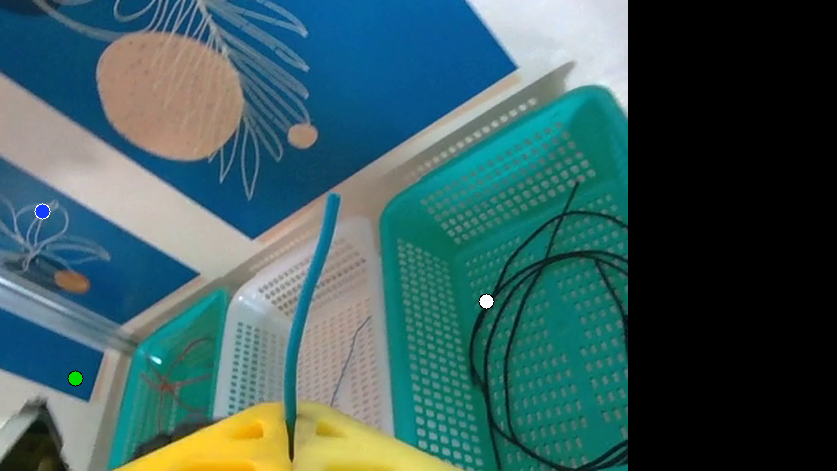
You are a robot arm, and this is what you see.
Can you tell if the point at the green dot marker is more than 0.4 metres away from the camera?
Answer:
Yes.
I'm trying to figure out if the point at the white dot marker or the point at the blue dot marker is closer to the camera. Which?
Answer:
The point at the white dot marker is closer.
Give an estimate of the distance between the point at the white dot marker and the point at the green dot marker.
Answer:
Around 0.711 metres, point to point.
